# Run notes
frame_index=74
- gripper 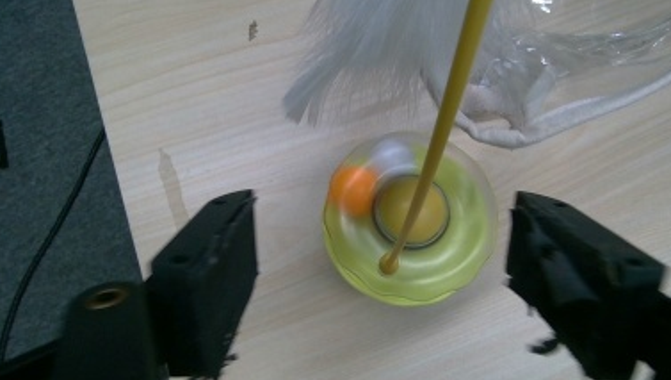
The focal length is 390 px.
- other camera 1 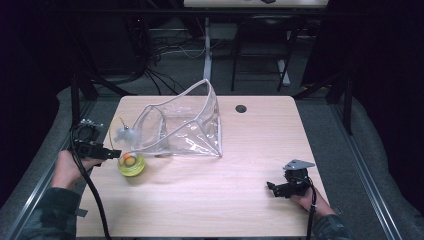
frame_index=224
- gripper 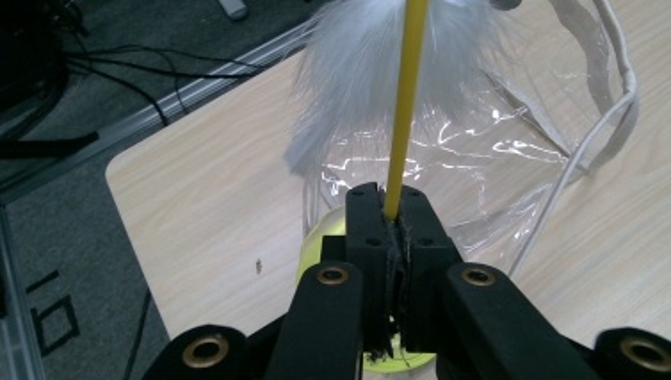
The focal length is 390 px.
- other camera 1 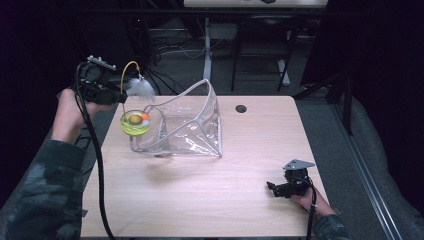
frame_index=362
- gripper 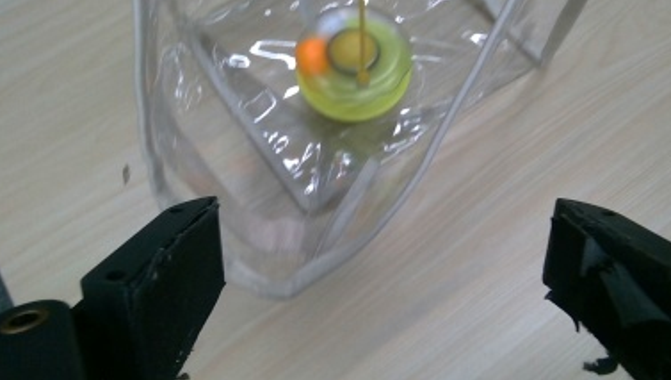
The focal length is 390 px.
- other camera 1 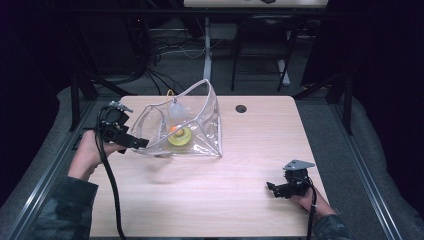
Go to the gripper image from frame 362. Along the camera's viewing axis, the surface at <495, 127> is 0.321 metres out.
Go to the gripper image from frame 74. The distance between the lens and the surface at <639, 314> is 0.065 metres.
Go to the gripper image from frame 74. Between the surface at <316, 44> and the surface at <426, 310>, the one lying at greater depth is the surface at <316, 44>.
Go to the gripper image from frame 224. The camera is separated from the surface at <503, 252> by 0.381 metres.
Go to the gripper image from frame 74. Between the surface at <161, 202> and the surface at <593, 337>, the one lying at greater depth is the surface at <161, 202>.
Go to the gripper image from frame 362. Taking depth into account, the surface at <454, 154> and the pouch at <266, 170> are 0.155 metres apart.
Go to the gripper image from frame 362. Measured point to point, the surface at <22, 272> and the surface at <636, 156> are 0.496 metres apart.
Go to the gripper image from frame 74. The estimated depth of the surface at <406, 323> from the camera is 0.227 metres.
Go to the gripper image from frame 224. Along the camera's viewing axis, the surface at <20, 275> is 1.164 metres out.
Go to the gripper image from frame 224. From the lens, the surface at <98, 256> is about 1.151 metres away.
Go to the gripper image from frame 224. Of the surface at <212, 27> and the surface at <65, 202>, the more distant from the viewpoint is the surface at <212, 27>.
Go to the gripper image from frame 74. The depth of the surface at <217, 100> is 0.262 metres.
